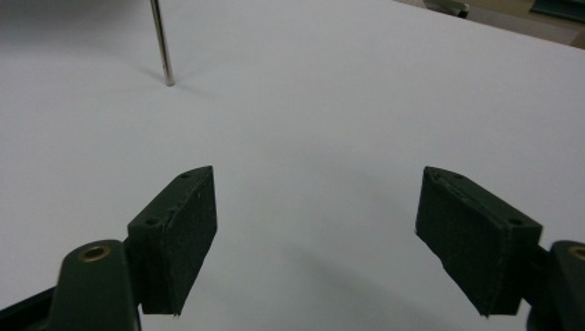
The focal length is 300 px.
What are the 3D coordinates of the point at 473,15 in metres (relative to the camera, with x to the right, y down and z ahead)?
(1.013, -0.832, 1.656)

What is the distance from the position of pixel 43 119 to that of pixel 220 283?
0.536 ft

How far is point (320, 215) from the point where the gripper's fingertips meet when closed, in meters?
0.049

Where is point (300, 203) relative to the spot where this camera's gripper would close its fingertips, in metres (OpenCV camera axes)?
(-0.004, 0.014, 0.049)

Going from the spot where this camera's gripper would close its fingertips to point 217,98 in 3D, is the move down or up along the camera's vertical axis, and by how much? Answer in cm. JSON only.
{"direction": "up", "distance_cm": 5.4}

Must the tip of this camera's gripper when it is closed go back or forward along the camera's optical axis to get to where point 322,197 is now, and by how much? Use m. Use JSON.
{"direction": "forward", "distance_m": 0.052}

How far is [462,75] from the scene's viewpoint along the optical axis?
25.8cm

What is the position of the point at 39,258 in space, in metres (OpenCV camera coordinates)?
(-0.113, 0.042, 0.133)

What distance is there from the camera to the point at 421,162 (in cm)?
18.7

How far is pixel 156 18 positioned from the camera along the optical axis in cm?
19.5

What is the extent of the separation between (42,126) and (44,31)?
136 millimetres

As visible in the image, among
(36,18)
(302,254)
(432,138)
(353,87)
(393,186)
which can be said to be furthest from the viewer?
(36,18)

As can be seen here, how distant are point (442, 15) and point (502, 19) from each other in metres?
1.654

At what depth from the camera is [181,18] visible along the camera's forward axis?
29.5 cm

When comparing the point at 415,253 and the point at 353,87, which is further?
the point at 353,87

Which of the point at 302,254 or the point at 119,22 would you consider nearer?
the point at 302,254

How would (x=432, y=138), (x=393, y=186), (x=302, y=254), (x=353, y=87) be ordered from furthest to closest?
(x=353, y=87) → (x=432, y=138) → (x=393, y=186) → (x=302, y=254)

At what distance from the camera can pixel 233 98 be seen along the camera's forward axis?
217 mm

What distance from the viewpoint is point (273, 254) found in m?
0.141

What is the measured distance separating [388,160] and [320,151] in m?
0.042

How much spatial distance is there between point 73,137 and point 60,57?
103mm

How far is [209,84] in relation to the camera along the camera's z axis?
8.90 inches

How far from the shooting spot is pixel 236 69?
0.795ft

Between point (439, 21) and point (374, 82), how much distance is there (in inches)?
6.21

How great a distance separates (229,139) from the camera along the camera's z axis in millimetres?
189

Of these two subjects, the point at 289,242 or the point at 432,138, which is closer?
the point at 289,242

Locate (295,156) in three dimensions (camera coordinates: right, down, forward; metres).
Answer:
(0.002, -0.005, 0.184)
